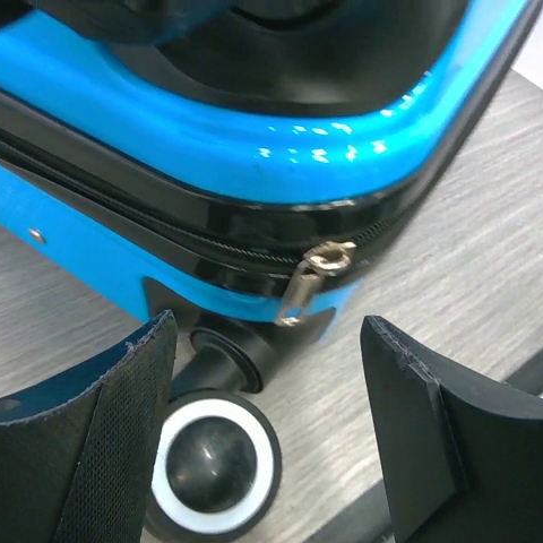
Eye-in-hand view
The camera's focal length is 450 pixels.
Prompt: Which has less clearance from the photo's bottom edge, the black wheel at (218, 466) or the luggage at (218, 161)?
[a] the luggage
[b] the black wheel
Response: b

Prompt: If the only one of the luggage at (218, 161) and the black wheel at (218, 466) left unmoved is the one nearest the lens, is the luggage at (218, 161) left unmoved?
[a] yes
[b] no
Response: a

